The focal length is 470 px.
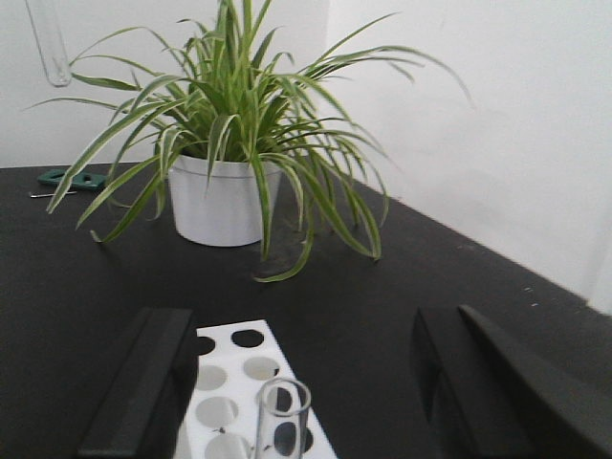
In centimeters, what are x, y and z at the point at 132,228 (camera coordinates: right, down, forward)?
(-25.6, 2.0, 69.8)

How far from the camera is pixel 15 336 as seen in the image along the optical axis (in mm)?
451

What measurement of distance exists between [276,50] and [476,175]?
21.50 inches

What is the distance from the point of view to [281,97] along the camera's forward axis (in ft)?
1.869

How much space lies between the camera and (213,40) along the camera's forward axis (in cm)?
63.7

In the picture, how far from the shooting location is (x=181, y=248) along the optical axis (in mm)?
652

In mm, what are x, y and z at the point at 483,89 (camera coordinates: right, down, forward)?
(279, -197, 746)

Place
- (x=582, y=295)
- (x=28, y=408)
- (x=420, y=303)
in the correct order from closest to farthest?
(x=28, y=408)
(x=420, y=303)
(x=582, y=295)

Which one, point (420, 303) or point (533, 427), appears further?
point (420, 303)

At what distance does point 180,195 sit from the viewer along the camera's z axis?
25.42 inches

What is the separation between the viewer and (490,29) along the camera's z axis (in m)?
0.726

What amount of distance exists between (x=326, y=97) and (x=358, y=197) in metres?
0.269

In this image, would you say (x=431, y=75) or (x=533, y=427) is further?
(x=431, y=75)

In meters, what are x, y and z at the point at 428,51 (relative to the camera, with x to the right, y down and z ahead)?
(0.217, -0.289, 0.838)

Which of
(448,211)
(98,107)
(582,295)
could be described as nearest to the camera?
(582,295)

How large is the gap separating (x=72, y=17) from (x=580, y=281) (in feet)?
3.033

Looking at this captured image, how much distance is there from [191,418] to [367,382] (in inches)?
8.73

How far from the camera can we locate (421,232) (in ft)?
2.608

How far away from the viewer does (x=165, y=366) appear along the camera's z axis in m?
0.091

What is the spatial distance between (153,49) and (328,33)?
0.407m

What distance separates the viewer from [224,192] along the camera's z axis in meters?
0.628

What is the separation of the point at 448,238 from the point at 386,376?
1.270 feet

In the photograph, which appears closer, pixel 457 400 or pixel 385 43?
pixel 457 400
